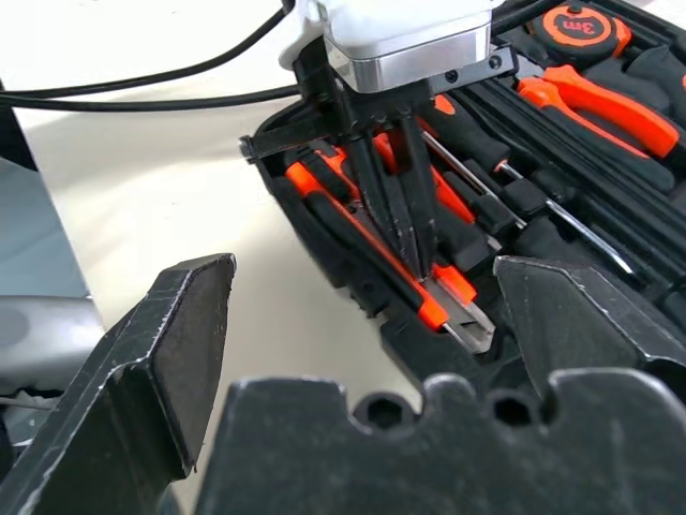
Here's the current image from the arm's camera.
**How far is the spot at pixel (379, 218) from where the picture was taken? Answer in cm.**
The distance between the lens and the spot at pixel (379, 218) is 18.7 centimetres.

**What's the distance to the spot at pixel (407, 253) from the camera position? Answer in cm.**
The distance from the camera to the spot at pixel (407, 253) comes out to 19.0 centimetres.

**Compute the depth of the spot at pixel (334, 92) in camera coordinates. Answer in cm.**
The spot at pixel (334, 92) appears at a camera distance of 15.9 centimetres.

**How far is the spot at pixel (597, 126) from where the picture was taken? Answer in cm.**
The spot at pixel (597, 126) is at a depth of 24.8 centimetres.

